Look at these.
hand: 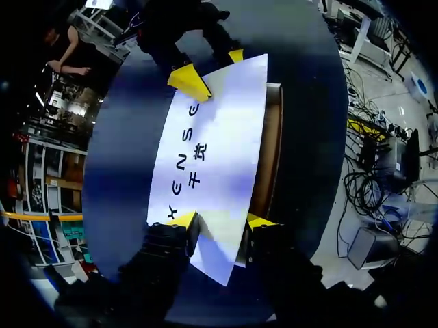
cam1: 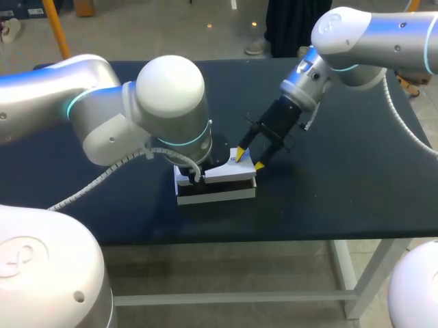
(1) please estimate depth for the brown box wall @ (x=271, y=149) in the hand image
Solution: Roughly 13.0 cm
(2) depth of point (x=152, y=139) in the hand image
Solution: Roughly 23.4 cm
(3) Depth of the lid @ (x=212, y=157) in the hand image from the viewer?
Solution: Roughly 11.4 cm
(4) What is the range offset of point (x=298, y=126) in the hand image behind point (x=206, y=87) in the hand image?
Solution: Roughly 4.2 cm
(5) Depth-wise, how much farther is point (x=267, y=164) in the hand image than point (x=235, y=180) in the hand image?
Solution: Roughly 3.3 cm
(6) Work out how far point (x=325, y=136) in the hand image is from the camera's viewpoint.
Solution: Roughly 14.2 cm
